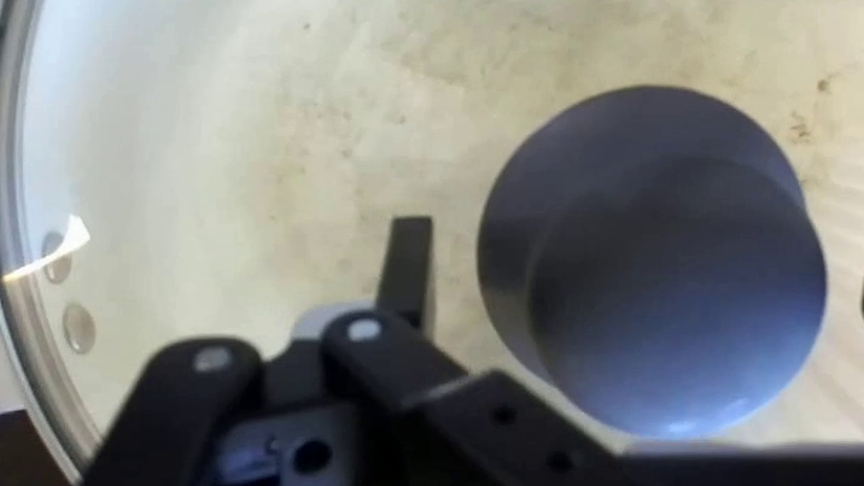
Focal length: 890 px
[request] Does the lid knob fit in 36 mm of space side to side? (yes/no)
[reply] No
